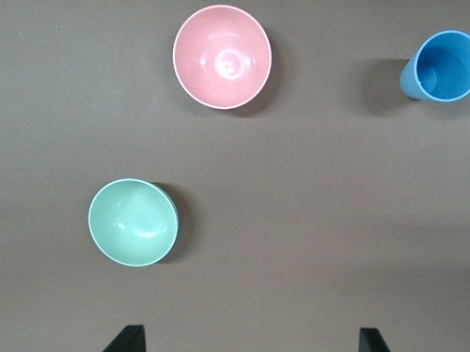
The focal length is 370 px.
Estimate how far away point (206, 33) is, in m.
0.514
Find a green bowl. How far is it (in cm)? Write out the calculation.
Position in the image: (133, 218)
Opposite edges: (88, 222), (178, 222)
Apparent size = 178 − 88 = 90 px
Physical size ≈ 13.0 cm
Depth = focal length × physical size / apparent size = 370 × 13.0 / 90 = 53.4 cm
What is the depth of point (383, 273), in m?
0.595
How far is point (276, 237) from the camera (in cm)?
59.1
